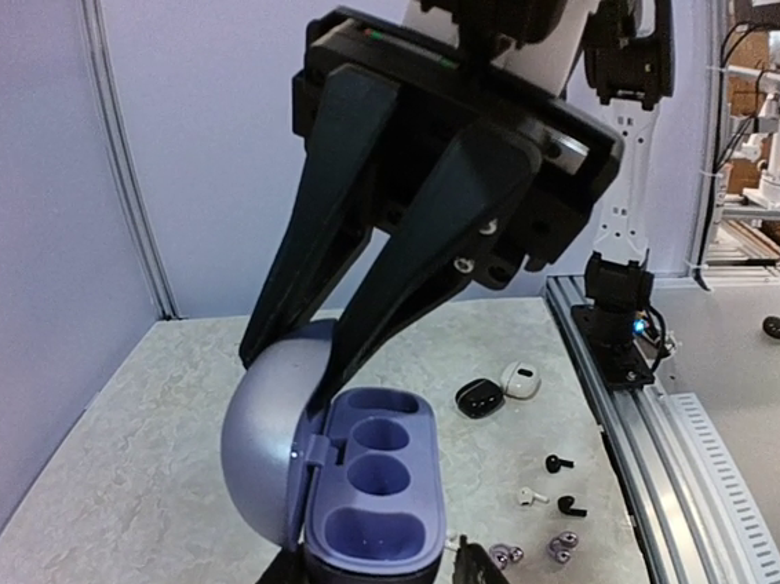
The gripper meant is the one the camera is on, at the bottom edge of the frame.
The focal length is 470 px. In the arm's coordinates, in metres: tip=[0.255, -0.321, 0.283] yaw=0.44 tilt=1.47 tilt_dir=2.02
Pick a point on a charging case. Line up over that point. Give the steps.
Charging case: pixel (346, 474)
Spot straight below the gripper: (382, 566)
Error right in the picture: about -0.006 m
Error up in the picture: about 0.011 m
Picture right, in the arm's axes = (cos(yaw), sin(yaw)) = (cos(0.44), sin(0.44)) = (0.905, 0.426)
Picture up, in the arm's axes = (-sin(yaw), cos(yaw)) = (-0.426, 0.905)
Move = error right * picture right + error up * picture up = -0.006 * (0.905, 0.426) + 0.011 * (-0.426, 0.905) = (-0.010, 0.007) m
Target = tip + move = (0.255, -0.321) + (-0.010, 0.007) = (0.245, -0.314) m
Distance to move = sqrt((-0.010)^2 + 0.007^2) = 0.012 m
Already lined up (within 0.02 m)? 0.012 < 0.02, so yes
